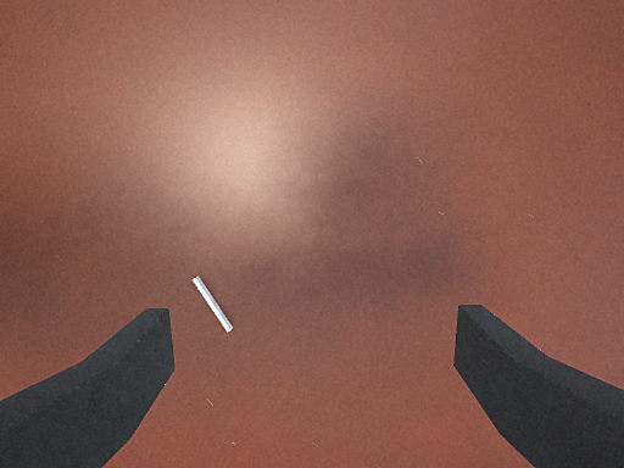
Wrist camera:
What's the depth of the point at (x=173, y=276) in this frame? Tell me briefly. The depth of the point at (x=173, y=276) is 22 cm.
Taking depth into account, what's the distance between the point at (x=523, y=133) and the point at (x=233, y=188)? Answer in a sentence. The distance separating the point at (x=523, y=133) and the point at (x=233, y=188) is roughly 17 cm.
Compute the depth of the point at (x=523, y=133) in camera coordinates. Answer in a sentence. The camera sees the point at (x=523, y=133) at a depth of 21 cm.
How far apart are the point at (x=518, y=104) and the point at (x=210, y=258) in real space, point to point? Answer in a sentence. The estimated distance from the point at (x=210, y=258) to the point at (x=518, y=104) is 20 cm.
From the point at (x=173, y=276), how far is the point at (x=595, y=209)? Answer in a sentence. The direct distance between the point at (x=173, y=276) and the point at (x=595, y=209) works out to 26 cm.
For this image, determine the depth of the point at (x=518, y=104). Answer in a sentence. As far as I can tell, the point at (x=518, y=104) is 21 cm from the camera.
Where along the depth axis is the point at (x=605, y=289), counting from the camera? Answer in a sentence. The point at (x=605, y=289) has a depth from the camera of 23 cm.
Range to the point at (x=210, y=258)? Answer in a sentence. Looking through the camera, the point at (x=210, y=258) is about 22 cm away.
